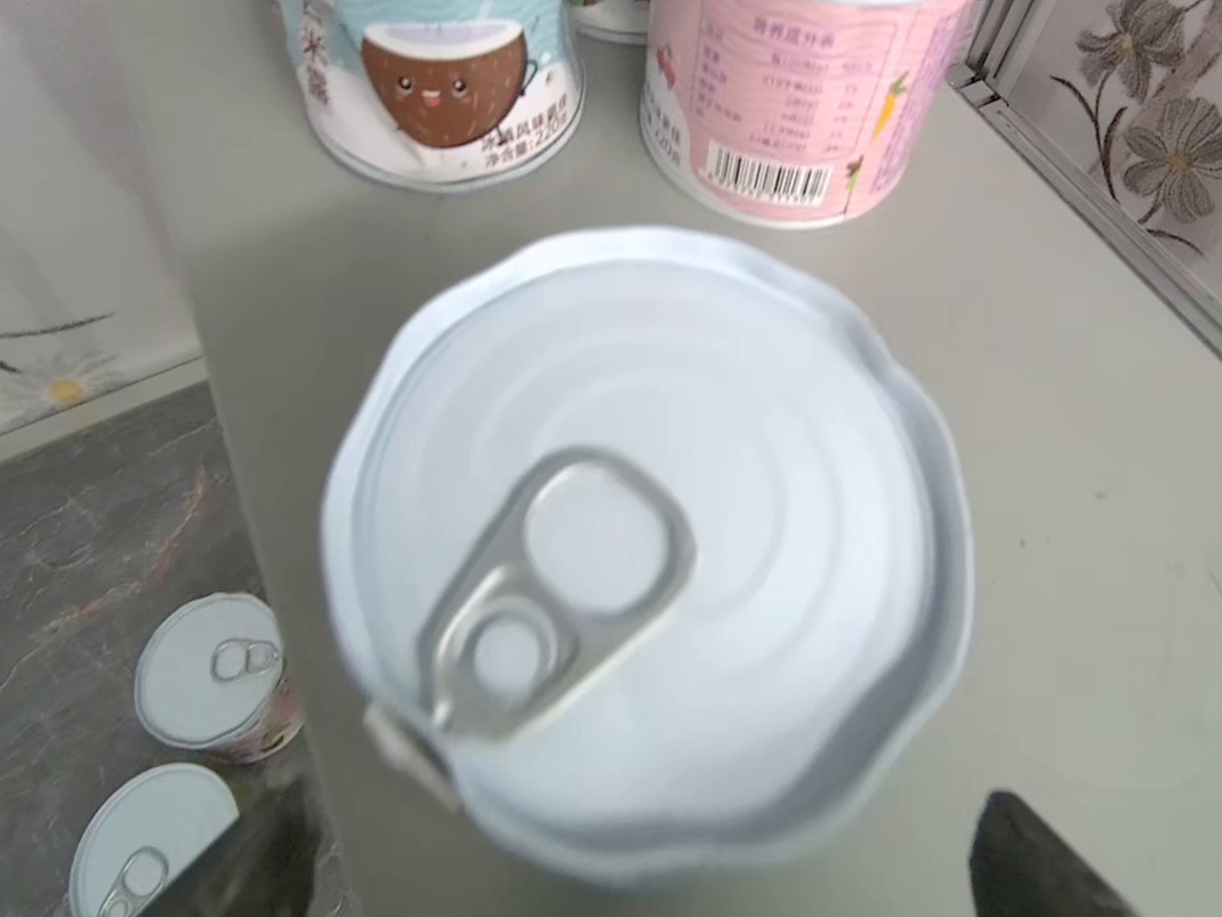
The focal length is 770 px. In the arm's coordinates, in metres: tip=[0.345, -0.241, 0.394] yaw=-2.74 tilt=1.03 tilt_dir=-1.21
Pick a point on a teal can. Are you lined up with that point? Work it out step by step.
Teal can: at (650, 539)
Where the gripper would land if it went straight down: (637, 826)
Gap right in the image ≈ 0.000 m
Gap up in the image ≈ 0.025 m
Image right, in the arm's axes = (cos(yaw), sin(yaw)) = (cos(-2.74), sin(-2.74)) = (-0.920, -0.391)
Image up, in the arm's axes = (-sin(yaw), cos(yaw)) = (0.391, -0.920)
Move = gap right * image right + gap up * image up = 0.000 * (-0.920, -0.391) + 0.025 * (0.391, -0.920) = (0.010, -0.023) m
Target = tip + move = (0.345, -0.241) + (0.010, -0.023) = (0.355, -0.264) m
Length of the move = sqrt(0.010^2 + (-0.023)^2) = 0.025 m
Lined up (within 0.02 m)? 0.025 >= 0.02, so no
